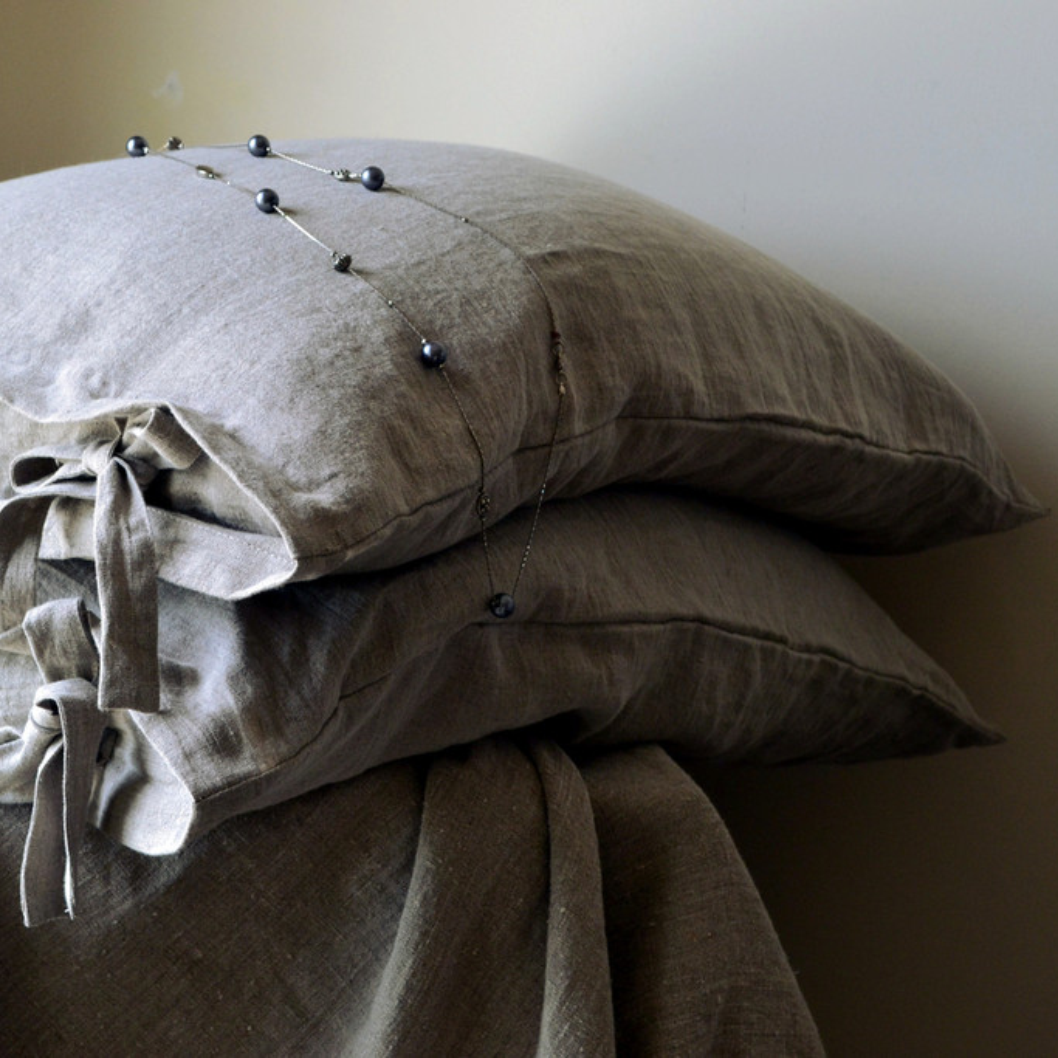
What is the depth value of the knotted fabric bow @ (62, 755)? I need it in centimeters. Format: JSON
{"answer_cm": 93.5}

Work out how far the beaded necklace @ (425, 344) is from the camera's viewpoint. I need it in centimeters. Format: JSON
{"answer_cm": 96.0}

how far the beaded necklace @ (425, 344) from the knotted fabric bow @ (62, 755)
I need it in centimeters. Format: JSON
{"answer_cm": 24.1}

